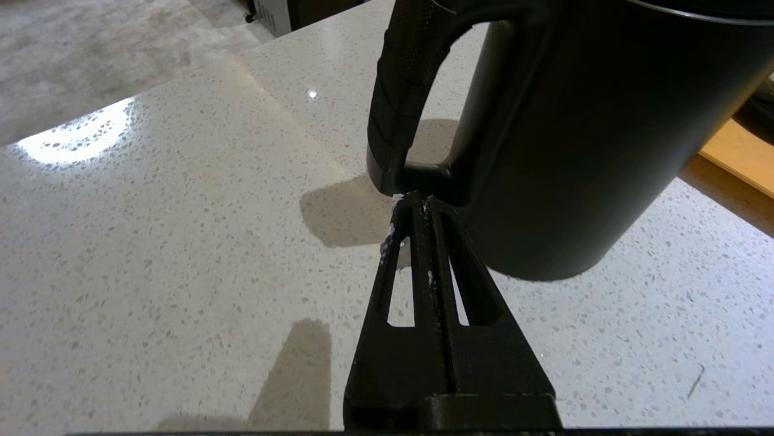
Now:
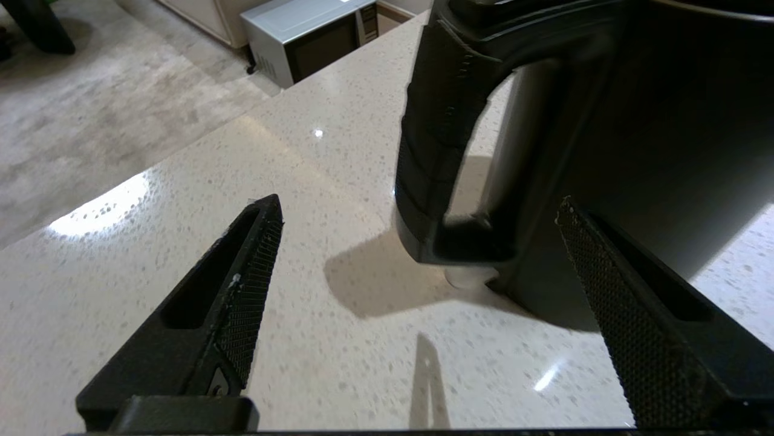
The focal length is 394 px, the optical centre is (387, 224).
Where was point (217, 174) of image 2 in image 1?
[209, 105]
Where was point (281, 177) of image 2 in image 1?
[270, 115]
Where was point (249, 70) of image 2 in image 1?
[248, 18]
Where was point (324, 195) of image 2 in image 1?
[308, 137]
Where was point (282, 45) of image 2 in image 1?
out of view
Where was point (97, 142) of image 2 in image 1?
[82, 71]
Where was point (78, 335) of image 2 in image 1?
[68, 233]
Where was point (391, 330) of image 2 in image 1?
[353, 259]
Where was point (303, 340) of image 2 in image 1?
[274, 258]
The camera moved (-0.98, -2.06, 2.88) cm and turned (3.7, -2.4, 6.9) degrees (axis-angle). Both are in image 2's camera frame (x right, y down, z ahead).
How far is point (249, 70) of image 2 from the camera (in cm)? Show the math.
In image 1: (248, 18)
Lens distortion: small
Corrected for the turn = (248, 18) rotated by (-3.7, 2.4, -6.9) degrees = (249, 68)
Shift in y = 68 − 70 = -2 px, too small to triangulate
Depth by eye ≈ 174.5 cm
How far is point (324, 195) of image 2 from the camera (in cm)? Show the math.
In image 1: (308, 137)
Lens distortion: small
Corrected for the turn = (308, 137) rotated by (-3.7, 2.4, -6.9) degrees = (318, 173)
Shift in y = 173 − 195 = -22 px
Pixels from centre = 173 − 224 = -51 px
Depth = (focal length × move down − pixels from centre × move ahead) / shift = (394 × (-2.06) − (-51) × 2.88) / (-22) = (-811.64 − (-146.88)) / (-22) = -664.76 / (-22) = 30.2 cm
